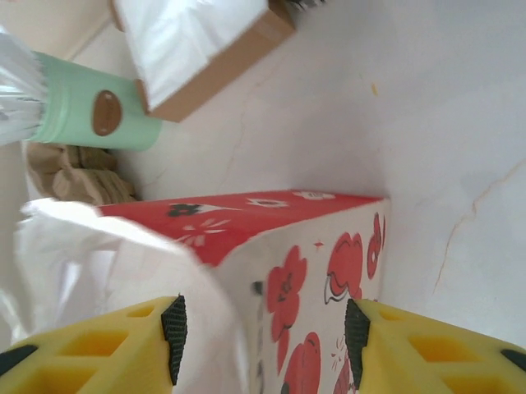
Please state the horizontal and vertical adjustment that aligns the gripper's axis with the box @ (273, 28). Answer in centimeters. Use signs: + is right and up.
[0.8, 7.9]
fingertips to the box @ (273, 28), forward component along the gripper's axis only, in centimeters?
31.2
